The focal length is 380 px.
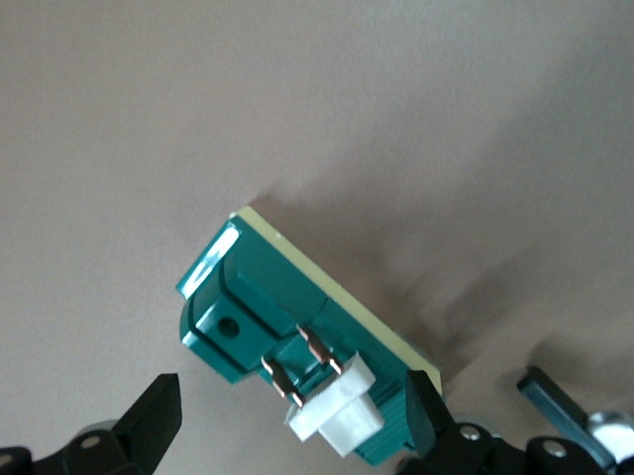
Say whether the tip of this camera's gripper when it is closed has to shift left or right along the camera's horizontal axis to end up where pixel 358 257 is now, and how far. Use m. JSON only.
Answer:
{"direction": "right", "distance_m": 0.028}

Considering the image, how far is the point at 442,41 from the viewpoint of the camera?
5.56 inches

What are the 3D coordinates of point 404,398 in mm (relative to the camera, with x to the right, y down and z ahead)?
(34, 63, 152)

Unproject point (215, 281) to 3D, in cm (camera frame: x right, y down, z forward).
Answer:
(-3.9, 1.6, 14.3)

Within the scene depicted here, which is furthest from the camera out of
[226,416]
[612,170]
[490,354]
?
[226,416]

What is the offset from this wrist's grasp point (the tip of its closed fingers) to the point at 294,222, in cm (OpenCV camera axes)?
(0.0, -6.7, 0.9)

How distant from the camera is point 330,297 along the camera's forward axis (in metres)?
0.16

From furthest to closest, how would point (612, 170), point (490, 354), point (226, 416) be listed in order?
1. point (226, 416)
2. point (490, 354)
3. point (612, 170)

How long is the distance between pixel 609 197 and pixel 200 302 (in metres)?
0.16

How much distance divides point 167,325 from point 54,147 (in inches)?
4.13

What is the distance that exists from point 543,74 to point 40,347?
0.29 metres

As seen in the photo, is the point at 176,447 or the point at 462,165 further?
the point at 176,447

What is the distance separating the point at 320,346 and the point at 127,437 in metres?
0.07

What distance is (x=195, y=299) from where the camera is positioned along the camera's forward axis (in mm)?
151

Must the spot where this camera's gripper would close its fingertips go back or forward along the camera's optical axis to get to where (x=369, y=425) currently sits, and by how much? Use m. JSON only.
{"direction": "back", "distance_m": 0.020}

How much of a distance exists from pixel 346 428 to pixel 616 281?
4.84 inches

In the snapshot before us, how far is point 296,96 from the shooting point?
0.516 feet

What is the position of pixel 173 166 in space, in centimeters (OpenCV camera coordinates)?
(-6.7, -3.4, 17.7)

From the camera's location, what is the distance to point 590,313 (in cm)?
15.9

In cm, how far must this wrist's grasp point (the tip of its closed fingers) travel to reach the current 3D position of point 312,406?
2.2

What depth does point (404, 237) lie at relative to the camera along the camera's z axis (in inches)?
6.50

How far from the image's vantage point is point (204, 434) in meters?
0.22

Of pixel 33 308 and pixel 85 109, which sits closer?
pixel 85 109

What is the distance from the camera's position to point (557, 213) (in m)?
0.15

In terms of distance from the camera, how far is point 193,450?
8.94 inches

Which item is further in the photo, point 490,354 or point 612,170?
point 490,354

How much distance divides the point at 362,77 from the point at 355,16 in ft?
0.07
